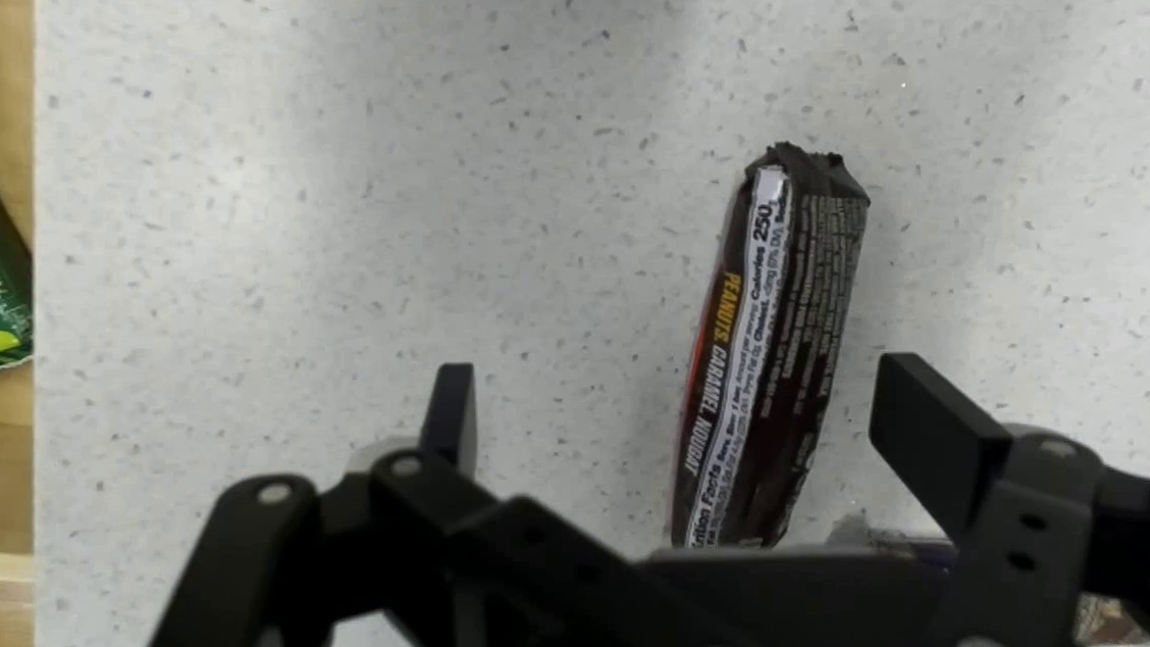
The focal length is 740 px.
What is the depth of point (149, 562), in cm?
21.9
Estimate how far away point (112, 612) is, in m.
0.223
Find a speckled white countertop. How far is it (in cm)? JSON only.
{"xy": [386, 201], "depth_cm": 19.1}
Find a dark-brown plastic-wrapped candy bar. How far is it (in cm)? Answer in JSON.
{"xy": [774, 353], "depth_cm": 18.7}
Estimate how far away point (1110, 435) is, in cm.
24.3
